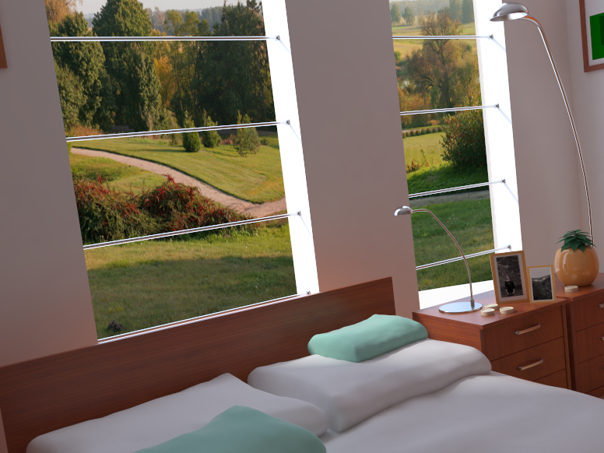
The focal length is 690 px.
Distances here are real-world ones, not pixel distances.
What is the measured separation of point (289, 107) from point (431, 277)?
2835 millimetres

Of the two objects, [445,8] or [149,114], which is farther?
[445,8]

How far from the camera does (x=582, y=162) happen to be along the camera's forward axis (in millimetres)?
3311

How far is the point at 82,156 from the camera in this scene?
173 inches

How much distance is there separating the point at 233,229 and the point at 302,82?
2.22 m

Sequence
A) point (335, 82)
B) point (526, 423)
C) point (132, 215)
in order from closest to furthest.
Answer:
point (526, 423) < point (335, 82) < point (132, 215)

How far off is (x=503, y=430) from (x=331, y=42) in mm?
1717

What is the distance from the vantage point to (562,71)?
352 centimetres

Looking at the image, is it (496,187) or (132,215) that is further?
(132,215)

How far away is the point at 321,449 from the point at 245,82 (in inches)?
140

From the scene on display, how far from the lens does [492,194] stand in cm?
353

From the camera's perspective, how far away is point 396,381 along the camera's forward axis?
201 centimetres

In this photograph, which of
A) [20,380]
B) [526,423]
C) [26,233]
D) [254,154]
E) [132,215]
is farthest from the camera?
[254,154]

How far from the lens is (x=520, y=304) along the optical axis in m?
2.53

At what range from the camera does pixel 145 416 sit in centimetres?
194

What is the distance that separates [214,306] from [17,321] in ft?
8.50

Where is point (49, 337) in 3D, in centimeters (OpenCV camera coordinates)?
(-83, 37, 230)

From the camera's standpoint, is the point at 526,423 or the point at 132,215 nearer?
the point at 526,423

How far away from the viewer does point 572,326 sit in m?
2.55

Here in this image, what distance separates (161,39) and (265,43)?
2.40 m

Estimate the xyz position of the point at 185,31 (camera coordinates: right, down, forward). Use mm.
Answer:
(-774, -1299, 4667)

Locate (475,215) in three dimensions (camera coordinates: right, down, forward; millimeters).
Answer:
(1348, -87, 5304)

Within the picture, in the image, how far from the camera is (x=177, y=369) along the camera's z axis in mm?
2255
